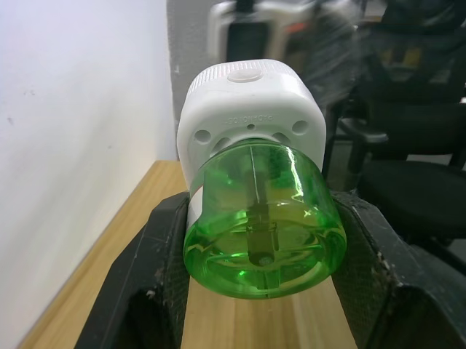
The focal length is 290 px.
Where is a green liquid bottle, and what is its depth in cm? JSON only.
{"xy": [266, 238], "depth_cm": 6.9}
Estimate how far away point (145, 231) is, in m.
0.069
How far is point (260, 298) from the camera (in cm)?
8.1
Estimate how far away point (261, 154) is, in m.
0.078
